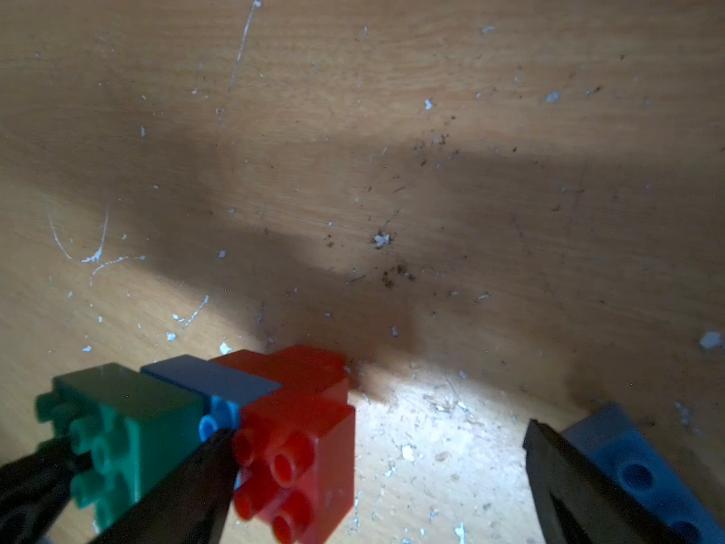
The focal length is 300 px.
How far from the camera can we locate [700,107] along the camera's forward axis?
0.090m

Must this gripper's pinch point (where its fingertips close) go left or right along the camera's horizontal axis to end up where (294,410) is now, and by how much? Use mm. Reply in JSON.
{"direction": "left", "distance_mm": 25}

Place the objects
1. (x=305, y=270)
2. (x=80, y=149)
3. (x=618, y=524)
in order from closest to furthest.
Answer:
(x=618, y=524)
(x=305, y=270)
(x=80, y=149)

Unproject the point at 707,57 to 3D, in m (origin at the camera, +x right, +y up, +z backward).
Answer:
(0.106, 0.062, -0.089)

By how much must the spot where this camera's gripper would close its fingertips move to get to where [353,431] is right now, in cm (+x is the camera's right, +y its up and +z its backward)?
(-0.7, 0.2, -0.4)

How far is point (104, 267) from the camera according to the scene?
23.1cm

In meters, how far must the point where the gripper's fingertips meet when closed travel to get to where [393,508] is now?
0.068

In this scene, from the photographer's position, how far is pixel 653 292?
0.318 ft

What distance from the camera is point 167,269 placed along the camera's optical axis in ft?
0.660

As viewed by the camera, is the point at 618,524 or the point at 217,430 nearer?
the point at 618,524

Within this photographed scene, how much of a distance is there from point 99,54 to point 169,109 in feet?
0.293

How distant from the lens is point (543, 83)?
10.8 cm

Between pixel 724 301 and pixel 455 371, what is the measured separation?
8.6cm

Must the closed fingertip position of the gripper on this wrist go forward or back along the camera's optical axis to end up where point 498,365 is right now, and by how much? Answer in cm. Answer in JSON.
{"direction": "forward", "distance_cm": 2.3}

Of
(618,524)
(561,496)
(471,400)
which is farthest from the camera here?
(471,400)

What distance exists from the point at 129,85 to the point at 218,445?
0.234 m

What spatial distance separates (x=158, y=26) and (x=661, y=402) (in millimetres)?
310

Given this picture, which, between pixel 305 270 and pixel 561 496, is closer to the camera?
pixel 561 496

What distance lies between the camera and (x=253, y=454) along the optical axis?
0.089m

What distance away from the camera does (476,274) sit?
12.0cm

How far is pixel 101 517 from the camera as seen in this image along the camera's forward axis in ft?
0.301

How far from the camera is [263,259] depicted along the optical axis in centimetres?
16.7

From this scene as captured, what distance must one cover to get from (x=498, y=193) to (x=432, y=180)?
0.026 meters

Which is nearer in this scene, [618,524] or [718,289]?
[618,524]

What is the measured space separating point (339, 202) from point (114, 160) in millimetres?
186

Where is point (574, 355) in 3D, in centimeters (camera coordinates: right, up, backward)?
(7.7, -2.8, -10.7)

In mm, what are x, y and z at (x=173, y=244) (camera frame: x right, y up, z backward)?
(-120, 17, -197)
